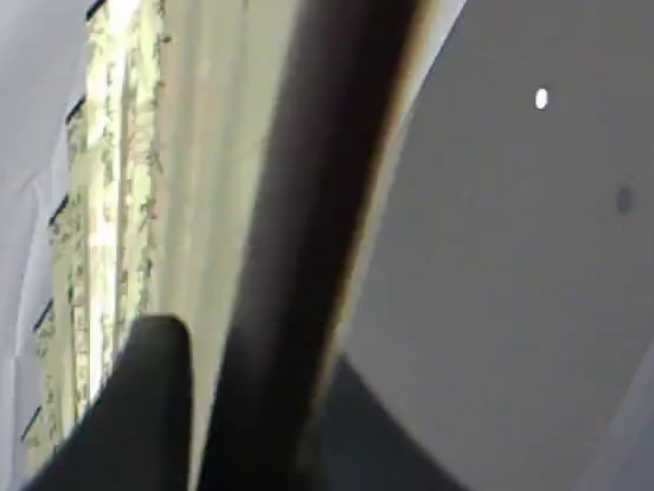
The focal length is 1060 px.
[request] Could you estimate how far the point at (x=143, y=472) is from the camera?
[reply] 8.3 cm
[request] Could you estimate how far the point at (x=126, y=473) is from the camera?
[reply] 8.2 cm
[request] Could you estimate how far the point at (x=0, y=208) is from the camera?
[reply] 157.2 cm
